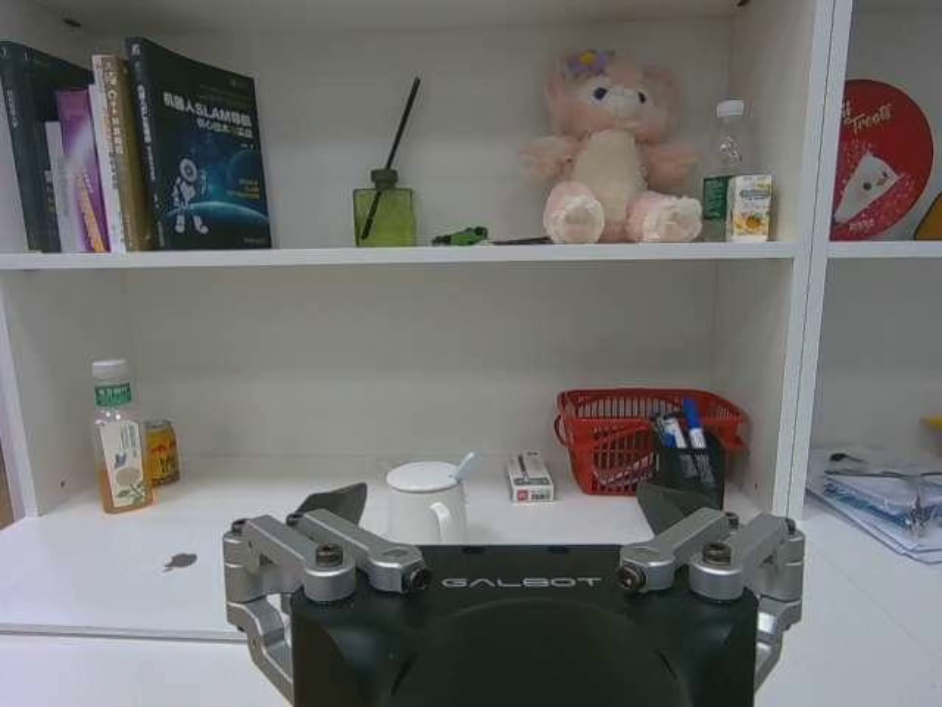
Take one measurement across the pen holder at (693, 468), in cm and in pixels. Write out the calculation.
Actual size ~ 7.9 cm
Opposite edges: (655, 466), (725, 471)
Size in the image = sqrt((725 - 655)**2 + (471 - 466)**2) = 70 px
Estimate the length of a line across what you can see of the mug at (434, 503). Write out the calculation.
Actual size ~ 8.2 cm
Opposite edges: (389, 503), (464, 503)
Size in the image = 464 - 389 = 75 px
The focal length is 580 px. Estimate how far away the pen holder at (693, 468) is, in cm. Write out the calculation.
Depth = focal length * actual size / size in the image = 580 * 7.9 / 70 = 65.5 cm
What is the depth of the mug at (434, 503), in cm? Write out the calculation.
Depth = focal length * actual size / size in the image = 580 * 8.2 / 75 = 63.4 cm
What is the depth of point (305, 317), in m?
0.943
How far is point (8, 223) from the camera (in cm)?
71.9
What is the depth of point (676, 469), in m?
0.678
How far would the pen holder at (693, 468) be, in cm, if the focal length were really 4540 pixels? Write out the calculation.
Depth = focal length * actual size / size in the image = 4540 * 7.9 / 70 = 512.4 cm
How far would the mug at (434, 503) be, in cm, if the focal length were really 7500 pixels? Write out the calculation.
Depth = focal length * actual size / size in the image = 7500 * 8.2 / 75 = 820.0 cm
